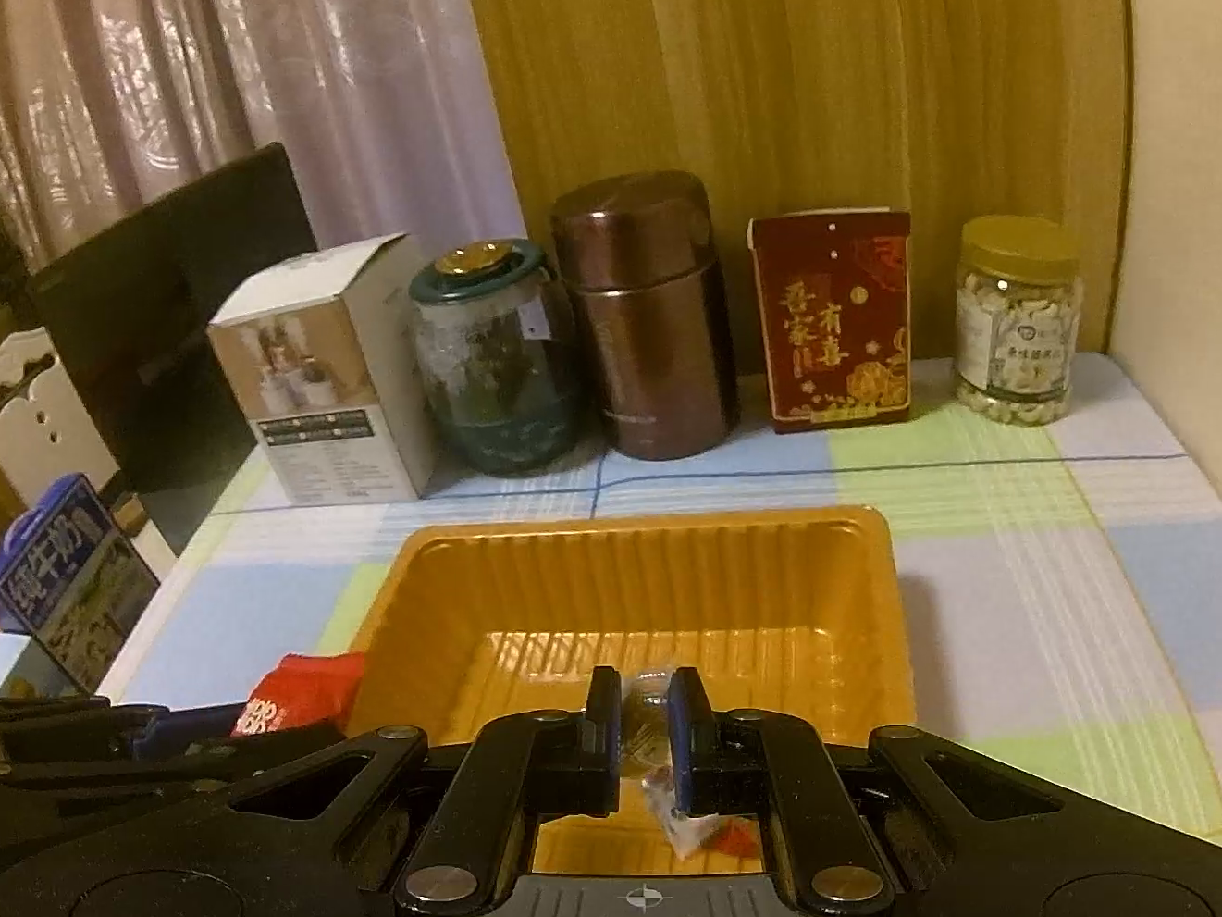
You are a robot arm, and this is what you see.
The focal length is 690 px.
To put the red packet at [832, 272] on the opposite side of the brown canister in the camera's view, should it be moved right or left?
Left
In image coordinates where x increases rightward, what sign, positive or negative, does the horizontal displacement from the brown canister to the red packet at [832, 272] have?
Positive
